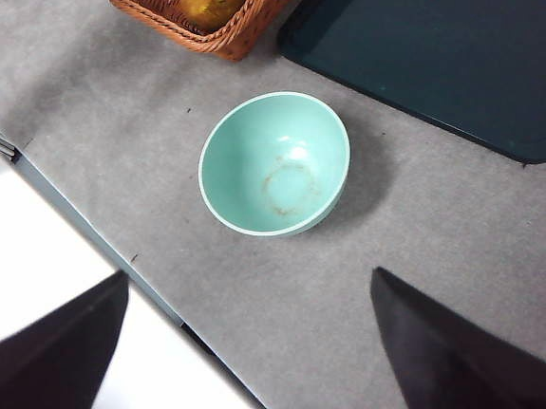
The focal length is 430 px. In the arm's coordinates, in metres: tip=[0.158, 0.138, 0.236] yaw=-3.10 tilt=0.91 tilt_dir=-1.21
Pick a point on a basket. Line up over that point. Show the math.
Basket: pixel (264, 3)
Spot straight below the gripper: (363, 353)
Gap right in the image ≈ -0.044 m
Gap up in the image ≈ 0.287 m
Image right, in the arm's axes = (cos(yaw), sin(yaw)) = (cos(-3.10), sin(-3.10)) = (-0.999, -0.042)
Image up, in the arm's axes = (-sin(yaw), cos(yaw)) = (0.042, -0.999)
Move = gap right × image right + gap up × image up = -0.044 × (-0.999, -0.042) + 0.287 × (0.042, -0.999) = (0.056, -0.285) m
New position = tip + move = (0.158, 0.138) + (0.056, -0.285) = (0.214, -0.147) m
Length of the move = √(0.056² + (-0.285)²) = 0.290 m
Already lined up (within 0.02 m)? 0.290 ≥ 0.02, so no
